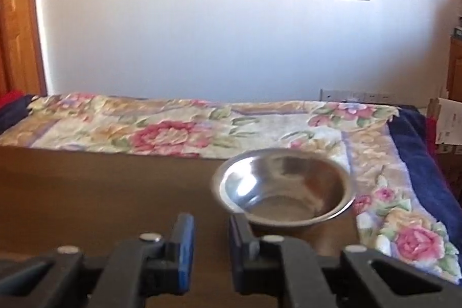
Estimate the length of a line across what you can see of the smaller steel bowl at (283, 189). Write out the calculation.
Real size ~ 12.8 cm
Edge pixels: (212, 188), (354, 188)
Size in the image = 354 - 212 = 142 px
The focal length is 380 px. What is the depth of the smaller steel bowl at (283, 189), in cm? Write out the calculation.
Depth = focal length * real size / size in the image = 380 * 12.8 / 142 = 34.3 cm
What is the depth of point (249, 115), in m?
1.324
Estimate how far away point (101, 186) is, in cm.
41.4
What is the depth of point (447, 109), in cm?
164.4
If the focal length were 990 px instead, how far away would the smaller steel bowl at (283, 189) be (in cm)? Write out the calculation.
Depth = focal length * real size / size in the image = 990 * 12.8 / 142 = 89.2 cm
